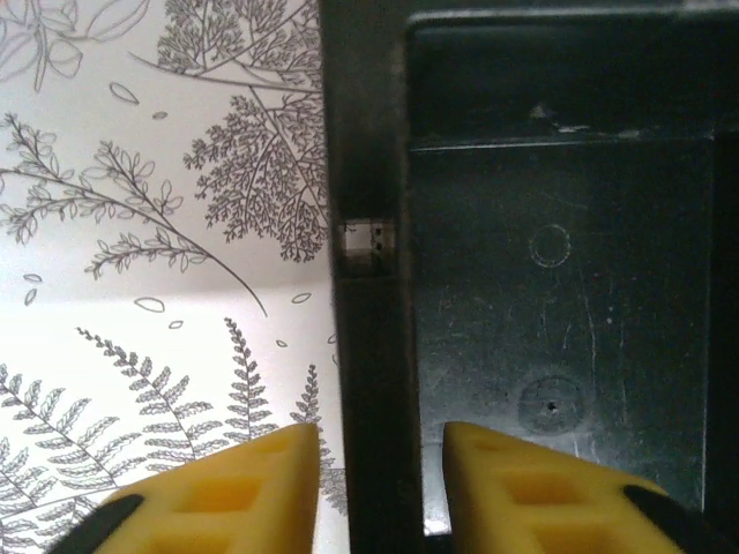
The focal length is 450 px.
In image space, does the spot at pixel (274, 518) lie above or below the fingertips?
In the image, the spot at pixel (274, 518) is below the fingertips.
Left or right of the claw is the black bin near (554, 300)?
It's right for the black bin near (554, 300).
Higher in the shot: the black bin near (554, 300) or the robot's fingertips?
The black bin near (554, 300) is higher in the shot.
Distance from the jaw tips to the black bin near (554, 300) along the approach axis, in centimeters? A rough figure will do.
5 centimeters along the approach axis.
